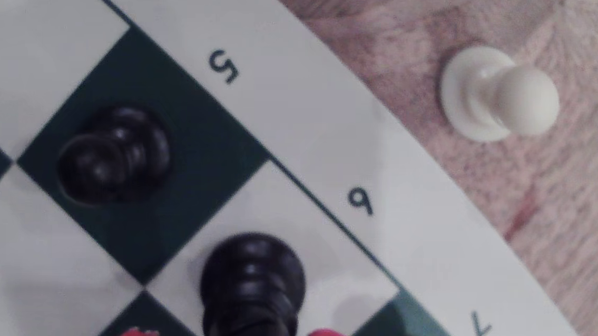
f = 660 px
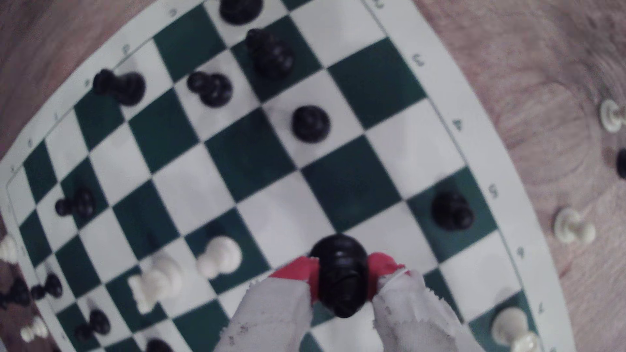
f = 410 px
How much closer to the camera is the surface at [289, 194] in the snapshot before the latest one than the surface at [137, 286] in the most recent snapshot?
4.4 cm
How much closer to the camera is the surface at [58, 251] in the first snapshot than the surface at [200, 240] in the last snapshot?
7.7 cm
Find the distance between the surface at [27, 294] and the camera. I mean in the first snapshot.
12.7 cm
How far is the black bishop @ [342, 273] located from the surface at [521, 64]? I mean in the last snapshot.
15.1 cm
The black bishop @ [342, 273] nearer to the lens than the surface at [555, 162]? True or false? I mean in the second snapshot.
true
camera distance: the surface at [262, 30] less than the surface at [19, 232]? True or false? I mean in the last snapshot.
true
